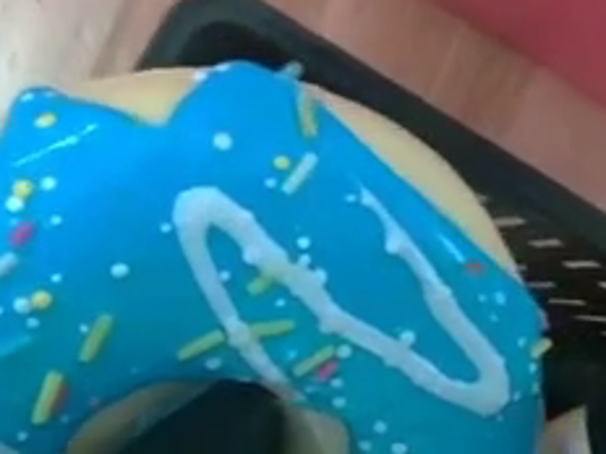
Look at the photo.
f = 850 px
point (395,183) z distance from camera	85 mm
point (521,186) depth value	113 mm
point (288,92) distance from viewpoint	84 mm
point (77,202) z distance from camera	80 mm
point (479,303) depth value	85 mm
